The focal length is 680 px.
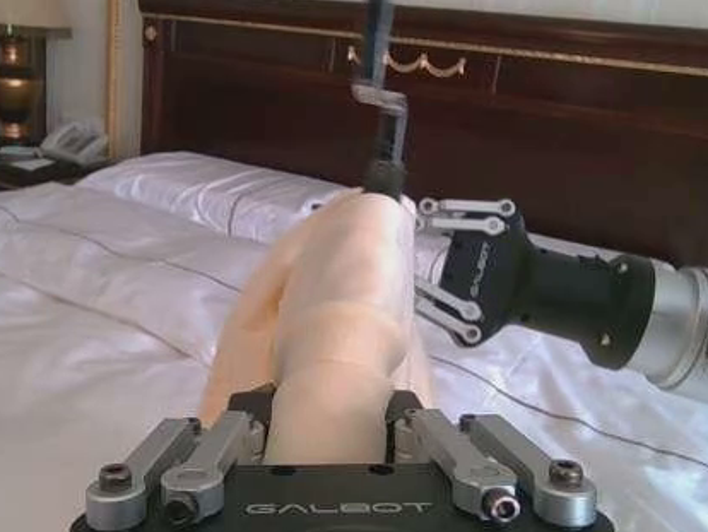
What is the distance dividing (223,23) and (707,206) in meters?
1.461

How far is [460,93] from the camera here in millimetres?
1836

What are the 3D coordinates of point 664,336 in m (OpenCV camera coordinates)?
(0.165, 0.037, 0.380)

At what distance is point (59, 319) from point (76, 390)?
24.7cm

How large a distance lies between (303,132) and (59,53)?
3.890 ft

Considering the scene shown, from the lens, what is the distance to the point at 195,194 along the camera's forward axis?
1.850m

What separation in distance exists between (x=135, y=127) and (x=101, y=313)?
1494 mm

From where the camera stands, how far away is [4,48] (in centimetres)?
231.0

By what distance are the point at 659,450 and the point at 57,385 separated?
797 millimetres

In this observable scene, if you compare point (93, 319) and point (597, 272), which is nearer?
point (597, 272)

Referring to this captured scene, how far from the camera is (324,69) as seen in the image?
1.996 metres

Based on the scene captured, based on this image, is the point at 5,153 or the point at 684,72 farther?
the point at 5,153

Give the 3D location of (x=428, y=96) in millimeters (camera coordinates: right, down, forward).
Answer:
(201, -467, 1879)

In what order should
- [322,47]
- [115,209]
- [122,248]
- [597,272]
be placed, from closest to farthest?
[597,272], [122,248], [115,209], [322,47]

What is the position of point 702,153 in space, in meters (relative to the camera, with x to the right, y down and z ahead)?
(0.796, -0.261, 1.632)

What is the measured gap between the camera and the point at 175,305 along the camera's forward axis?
111.2 centimetres

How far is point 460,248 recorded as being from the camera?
1.358 feet

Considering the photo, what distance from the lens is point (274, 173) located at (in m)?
2.049

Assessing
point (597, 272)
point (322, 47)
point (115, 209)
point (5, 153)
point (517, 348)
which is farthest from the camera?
point (5, 153)

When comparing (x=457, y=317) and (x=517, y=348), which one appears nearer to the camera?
(x=457, y=317)

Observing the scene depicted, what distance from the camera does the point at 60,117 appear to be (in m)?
2.612

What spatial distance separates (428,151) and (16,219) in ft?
3.599

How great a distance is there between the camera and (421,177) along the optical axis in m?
1.940
